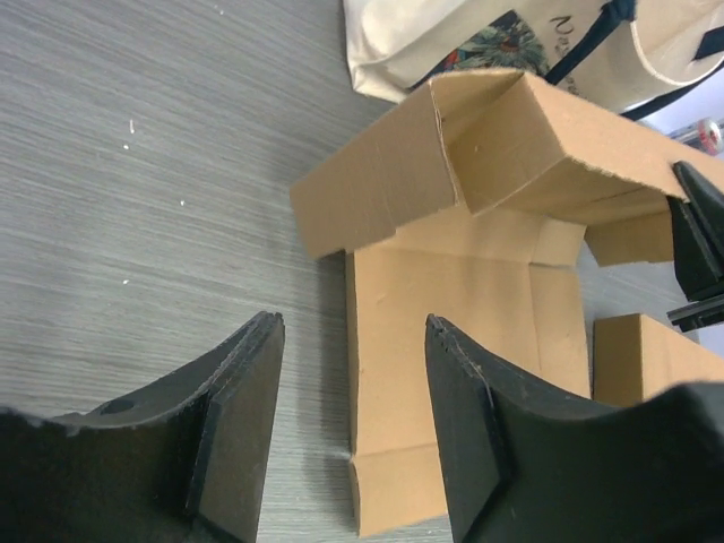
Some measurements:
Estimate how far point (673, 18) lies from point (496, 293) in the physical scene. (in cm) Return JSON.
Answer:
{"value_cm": 32.0}
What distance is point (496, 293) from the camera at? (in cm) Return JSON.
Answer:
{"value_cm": 48.7}
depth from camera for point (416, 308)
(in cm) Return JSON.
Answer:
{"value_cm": 42.7}
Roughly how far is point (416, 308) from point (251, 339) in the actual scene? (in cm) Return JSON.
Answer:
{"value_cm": 32.0}
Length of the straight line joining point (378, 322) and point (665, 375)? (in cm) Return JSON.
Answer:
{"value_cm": 37.8}
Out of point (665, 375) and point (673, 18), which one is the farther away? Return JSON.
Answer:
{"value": "point (665, 375)"}
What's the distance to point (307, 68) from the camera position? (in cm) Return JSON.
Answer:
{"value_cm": 42.6}
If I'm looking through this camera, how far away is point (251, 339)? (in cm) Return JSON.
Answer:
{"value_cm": 11.8}
